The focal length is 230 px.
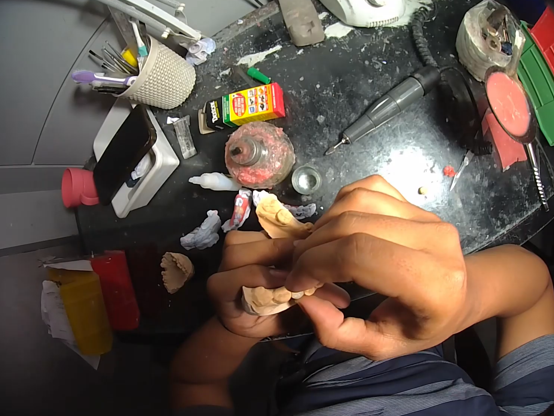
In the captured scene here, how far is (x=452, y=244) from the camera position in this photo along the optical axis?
0.085 meters

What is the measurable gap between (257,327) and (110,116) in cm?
41.3

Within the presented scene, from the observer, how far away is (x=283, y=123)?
0.913ft

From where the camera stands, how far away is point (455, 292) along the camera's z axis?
0.072m

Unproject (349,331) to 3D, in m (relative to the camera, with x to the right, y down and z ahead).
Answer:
(0.043, 0.072, 0.116)

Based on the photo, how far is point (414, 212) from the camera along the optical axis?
11.1 cm

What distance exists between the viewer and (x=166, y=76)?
0.824 feet

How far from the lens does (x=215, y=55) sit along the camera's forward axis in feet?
0.982

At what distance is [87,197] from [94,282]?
16.8cm

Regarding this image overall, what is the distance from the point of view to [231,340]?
23.6 centimetres

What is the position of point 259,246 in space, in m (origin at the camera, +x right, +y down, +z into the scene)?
(-0.011, 0.025, 0.148)

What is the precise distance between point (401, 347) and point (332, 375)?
270mm

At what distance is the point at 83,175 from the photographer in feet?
1.099

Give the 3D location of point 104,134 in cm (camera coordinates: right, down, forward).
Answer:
(-31.6, -13.9, 32.3)

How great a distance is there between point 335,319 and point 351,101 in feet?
0.784

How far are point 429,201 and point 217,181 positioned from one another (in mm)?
249

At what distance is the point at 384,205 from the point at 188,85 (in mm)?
325

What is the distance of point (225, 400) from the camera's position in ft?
0.821
